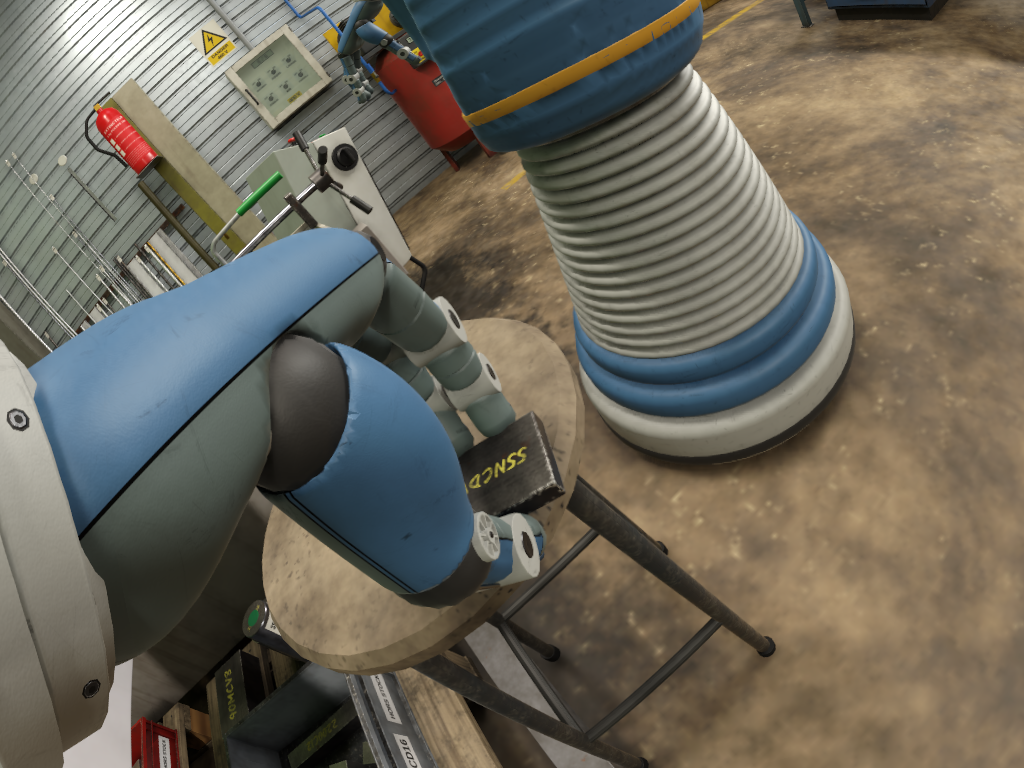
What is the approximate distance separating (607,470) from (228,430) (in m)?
1.03

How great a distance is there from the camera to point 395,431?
12.2cm

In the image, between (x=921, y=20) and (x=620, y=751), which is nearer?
(x=620, y=751)

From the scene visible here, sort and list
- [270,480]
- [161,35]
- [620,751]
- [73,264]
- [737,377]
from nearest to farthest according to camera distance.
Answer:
[270,480] < [620,751] < [737,377] < [161,35] < [73,264]

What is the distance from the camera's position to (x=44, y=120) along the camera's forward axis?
2.01 m

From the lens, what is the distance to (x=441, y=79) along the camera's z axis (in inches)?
104.91

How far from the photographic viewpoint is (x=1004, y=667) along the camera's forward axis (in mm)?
408

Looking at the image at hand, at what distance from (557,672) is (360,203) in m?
1.17

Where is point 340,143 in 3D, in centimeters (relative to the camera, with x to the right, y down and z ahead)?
(-56.5, -79.3, 152.5)

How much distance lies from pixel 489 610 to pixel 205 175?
3.11 metres

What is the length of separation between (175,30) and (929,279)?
3.85 metres

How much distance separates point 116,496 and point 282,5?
3732 millimetres

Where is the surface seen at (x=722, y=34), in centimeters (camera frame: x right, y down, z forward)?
(131.1, -217.7, 254.3)

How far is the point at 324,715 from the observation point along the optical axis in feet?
2.72

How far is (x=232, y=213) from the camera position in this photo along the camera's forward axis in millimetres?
2632

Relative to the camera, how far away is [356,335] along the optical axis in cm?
16.5

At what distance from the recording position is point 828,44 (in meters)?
1.78

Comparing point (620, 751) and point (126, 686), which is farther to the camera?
point (620, 751)

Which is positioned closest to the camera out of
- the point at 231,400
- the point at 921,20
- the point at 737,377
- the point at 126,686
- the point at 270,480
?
the point at 231,400

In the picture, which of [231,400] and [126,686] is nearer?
[231,400]

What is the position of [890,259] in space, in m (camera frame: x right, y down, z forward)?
(0.872, -0.287, 0.954)

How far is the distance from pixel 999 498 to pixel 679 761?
2.138ft

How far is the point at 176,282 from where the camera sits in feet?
9.10
